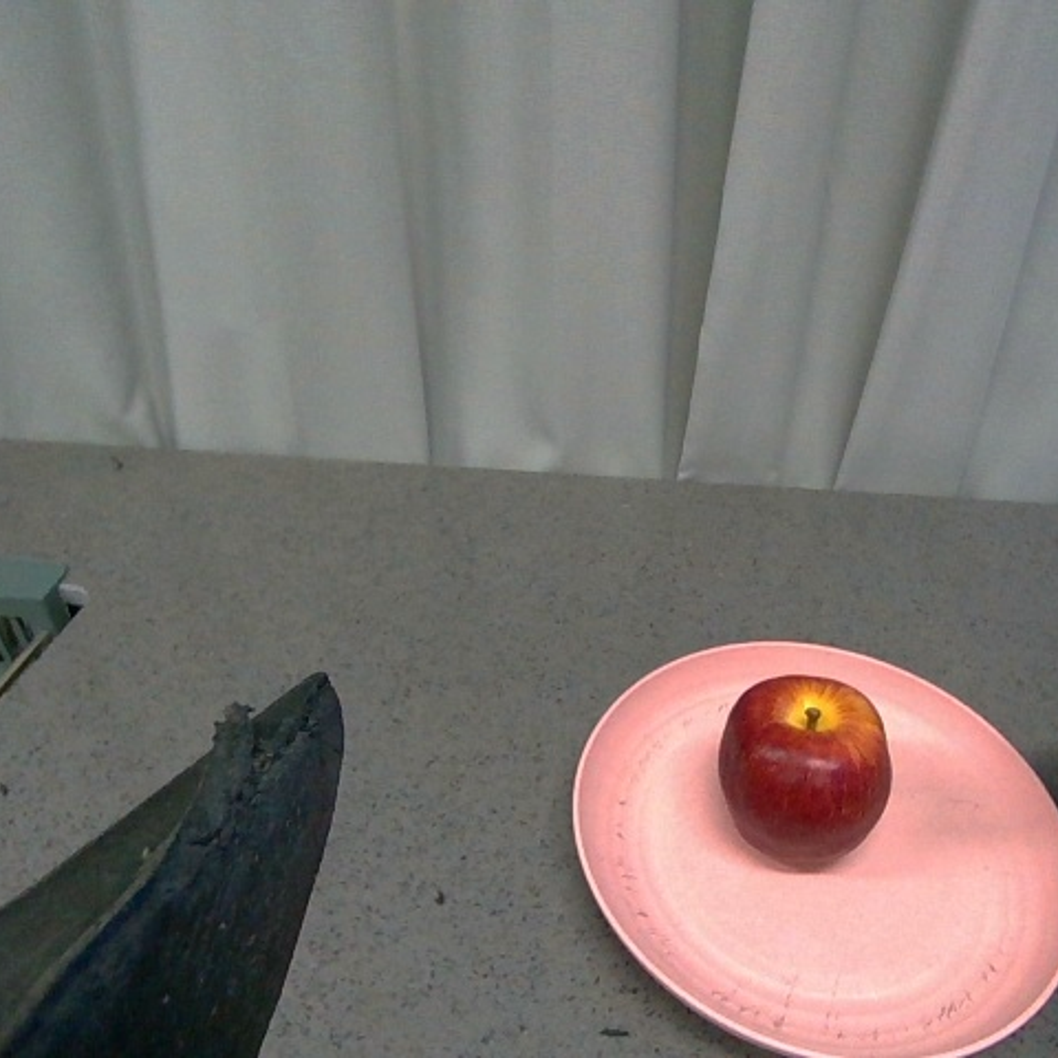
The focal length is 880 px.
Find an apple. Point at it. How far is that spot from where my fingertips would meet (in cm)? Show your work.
Where the fingertips would meet: pixel (707, 702), depth ≈ 10.2 cm
Apple: pixel (803, 754), depth ≈ 36.5 cm
Ahead = object depth - fingertip depth = 36.5 - 10.2 = 26.3 cm
Right of the fingertips ≈ 6.7 cm
Down from the fingertips ≈ 7.0 cm
Straight-line distance = sqrt(ahead^2 + right^2 + down^2) = sqrt(26.3^2 + 6.7^2 + 7.0^2) = 28.0 cm
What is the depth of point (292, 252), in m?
0.62
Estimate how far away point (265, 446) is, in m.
0.71
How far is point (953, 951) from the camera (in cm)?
36.8
